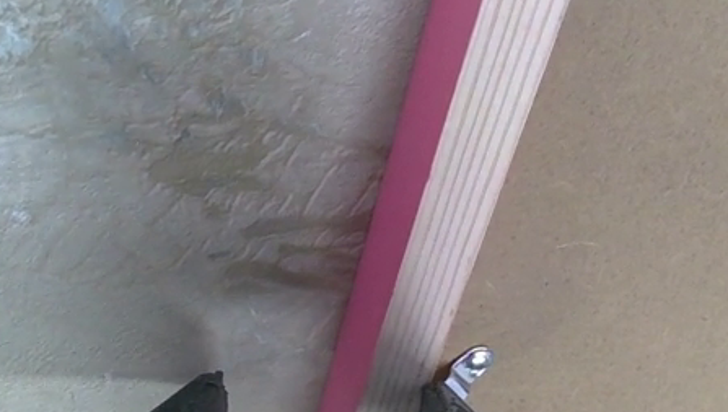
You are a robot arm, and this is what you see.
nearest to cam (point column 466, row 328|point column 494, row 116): point column 494, row 116
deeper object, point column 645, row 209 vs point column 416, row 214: point column 645, row 209
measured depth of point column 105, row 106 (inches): 5
